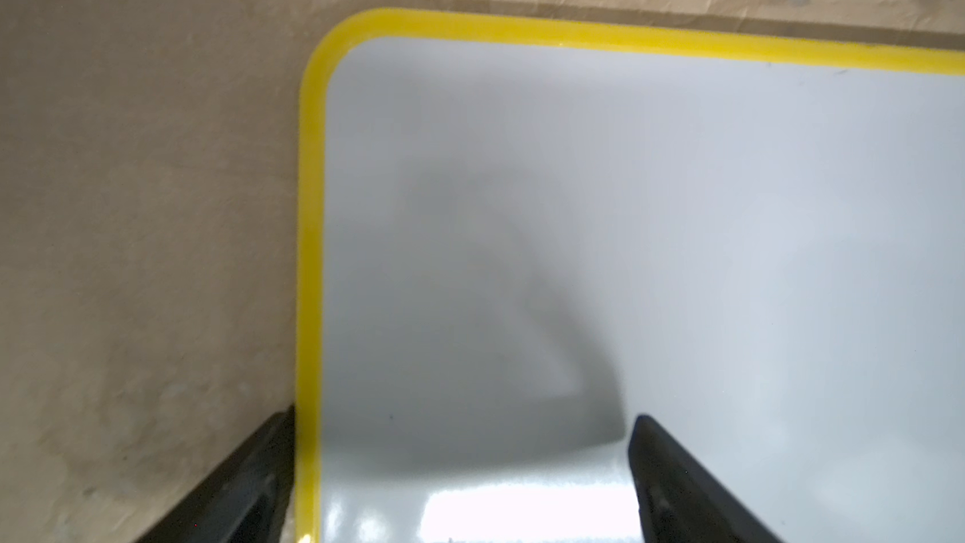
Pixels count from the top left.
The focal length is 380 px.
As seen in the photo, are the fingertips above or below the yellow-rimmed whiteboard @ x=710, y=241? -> Below.
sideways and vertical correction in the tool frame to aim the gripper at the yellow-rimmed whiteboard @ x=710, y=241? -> Right by 6 centimetres, then up by 4 centimetres.
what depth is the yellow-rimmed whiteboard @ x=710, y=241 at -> 9 centimetres.
